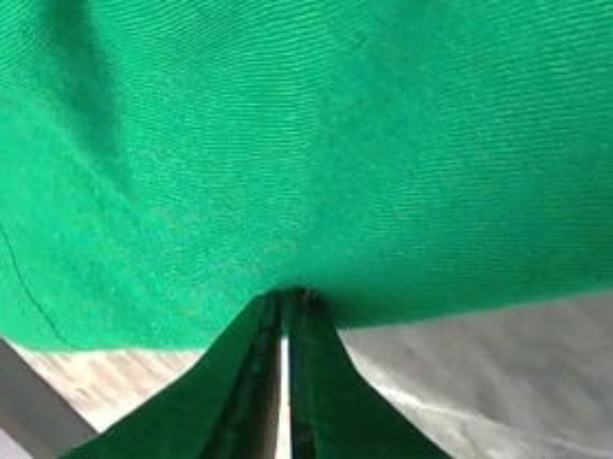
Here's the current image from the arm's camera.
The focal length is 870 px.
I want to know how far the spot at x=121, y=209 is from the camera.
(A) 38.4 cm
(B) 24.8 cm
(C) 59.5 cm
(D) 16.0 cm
(D)
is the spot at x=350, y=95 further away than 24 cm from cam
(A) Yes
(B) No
(B)
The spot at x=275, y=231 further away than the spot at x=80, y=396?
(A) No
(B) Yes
(A)
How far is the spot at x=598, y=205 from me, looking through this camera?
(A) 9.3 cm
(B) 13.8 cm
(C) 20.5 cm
(A)
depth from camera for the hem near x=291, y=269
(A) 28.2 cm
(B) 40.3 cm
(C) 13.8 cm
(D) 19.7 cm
(C)
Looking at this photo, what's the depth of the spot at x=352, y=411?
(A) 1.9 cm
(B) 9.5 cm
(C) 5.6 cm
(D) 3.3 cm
(B)
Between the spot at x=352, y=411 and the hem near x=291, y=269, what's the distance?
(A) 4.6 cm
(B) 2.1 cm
(A)
